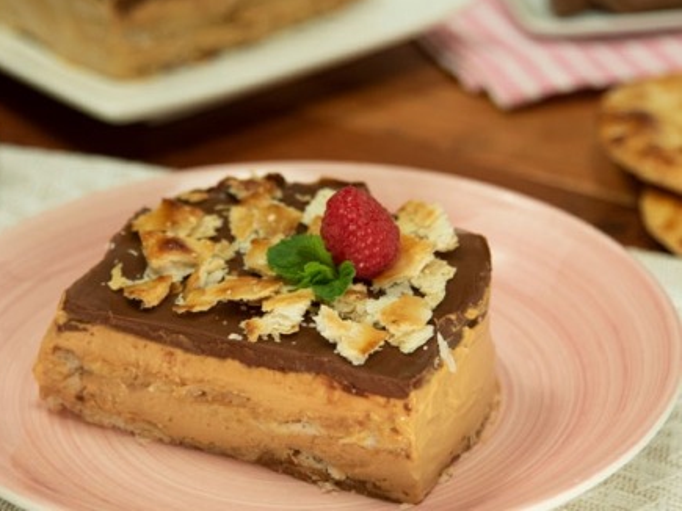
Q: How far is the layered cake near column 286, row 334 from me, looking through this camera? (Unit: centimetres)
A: Around 58.5 centimetres
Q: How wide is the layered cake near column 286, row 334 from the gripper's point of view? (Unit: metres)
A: Around 0.078 metres
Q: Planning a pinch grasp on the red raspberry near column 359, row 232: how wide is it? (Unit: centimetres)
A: Around 1.9 centimetres
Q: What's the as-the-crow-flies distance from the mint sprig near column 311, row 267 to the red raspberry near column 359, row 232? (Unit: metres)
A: Around 0.016 metres
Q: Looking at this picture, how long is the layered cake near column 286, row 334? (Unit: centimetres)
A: Around 11.9 centimetres
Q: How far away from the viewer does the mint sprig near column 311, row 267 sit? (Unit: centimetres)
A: Around 59.7 centimetres
